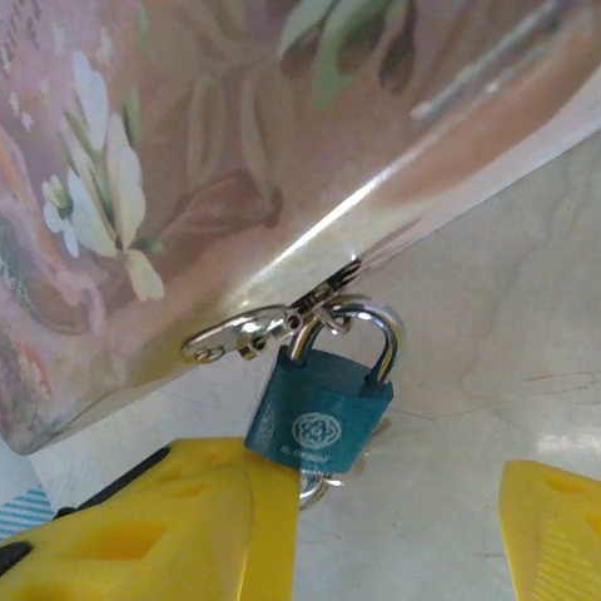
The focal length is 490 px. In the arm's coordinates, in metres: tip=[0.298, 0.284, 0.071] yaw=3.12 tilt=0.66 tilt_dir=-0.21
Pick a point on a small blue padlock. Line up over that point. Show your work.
Small blue padlock: pixel (323, 406)
Going straight down, the gripper lands at: (501, 371)
Offset right in the picture ≈ -0.014 m
Offset up in the picture ≈ 0.012 m, after correcting for the viewing angle (in raw pixels, the point is below the landing spot)
Picture right, in the arm's axes = (cos(yaw), sin(yaw)) = (cos(3.12), sin(3.12)) = (-1.000, 0.022)
Picture up, in the arm's axes = (-sin(yaw), cos(yaw)) = (-0.022, -1.000)
Move = offset right × picture right + offset up × picture up = -0.014 × (-1.000, 0.022) + 0.012 × (-0.022, -1.000) = (0.014, -0.012) m
Target = tip + move = (0.298, 0.284) + (0.014, -0.012) = (0.312, 0.272) m
Length of the move = √(0.014² + (-0.012)²) = 0.018 m
Lined up before the move (within 0.02 m)? 0.018 < 0.02, so yes
